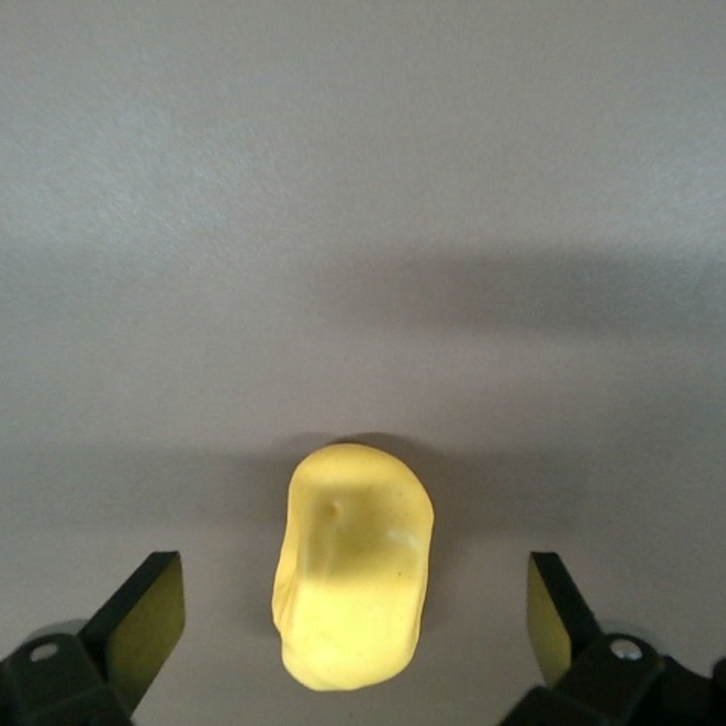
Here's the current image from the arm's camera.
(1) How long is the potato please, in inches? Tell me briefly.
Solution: Around 3.2 inches long.
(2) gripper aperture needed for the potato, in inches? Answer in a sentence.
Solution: I'd estimate 2.0 inches.
